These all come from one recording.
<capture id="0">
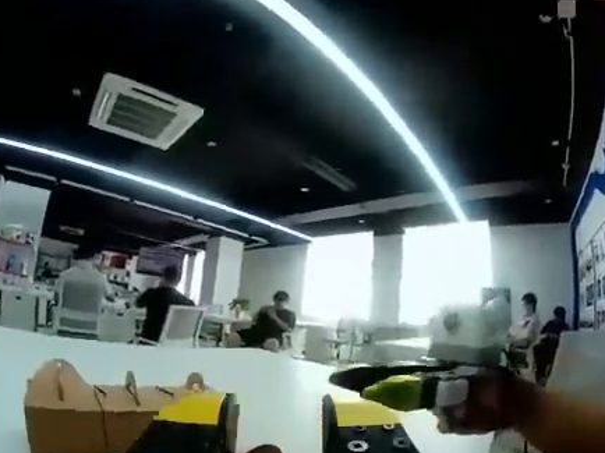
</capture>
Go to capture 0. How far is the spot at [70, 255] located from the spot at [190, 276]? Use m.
roughly 2.48 m
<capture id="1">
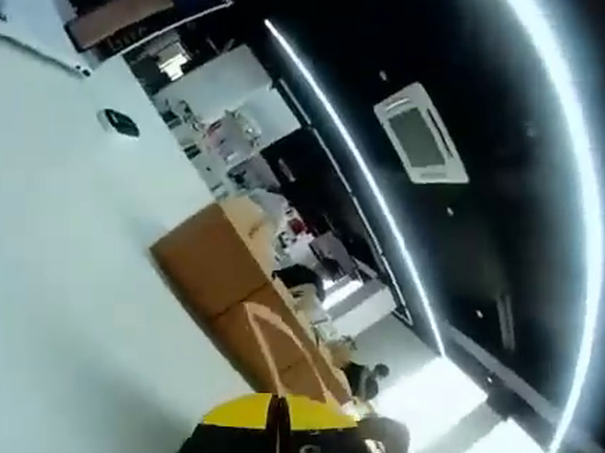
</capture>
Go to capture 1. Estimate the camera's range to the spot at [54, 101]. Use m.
Maybe 0.21 m.
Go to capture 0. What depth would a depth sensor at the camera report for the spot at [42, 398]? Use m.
Roughly 0.17 m from the viewpoint.
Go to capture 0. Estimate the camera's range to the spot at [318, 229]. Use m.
The camera is 5.51 m from the spot at [318, 229].
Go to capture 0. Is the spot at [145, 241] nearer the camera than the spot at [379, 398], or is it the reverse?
Should be the spot at [379, 398].
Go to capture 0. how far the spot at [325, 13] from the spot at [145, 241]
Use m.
~5.25 m
